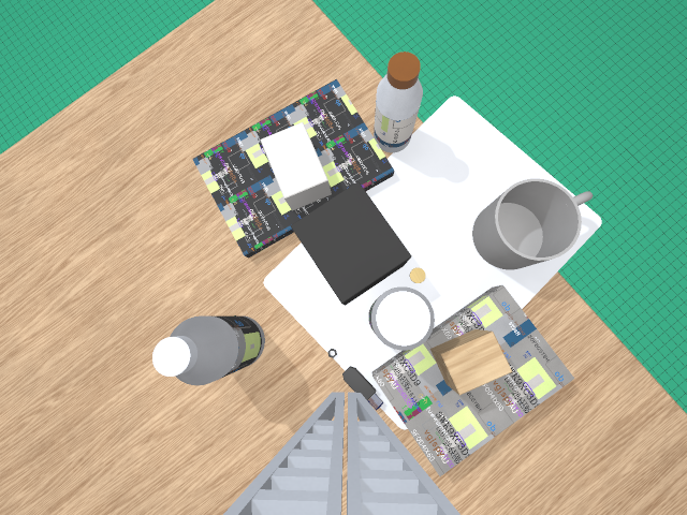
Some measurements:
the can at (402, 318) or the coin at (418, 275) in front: The can.
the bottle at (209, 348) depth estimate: 12.4 inches.
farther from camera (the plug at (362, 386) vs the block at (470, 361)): The plug.
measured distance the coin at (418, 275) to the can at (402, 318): 5.7 inches.
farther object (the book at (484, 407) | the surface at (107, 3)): The surface at (107, 3).
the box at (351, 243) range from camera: 14.9 inches.
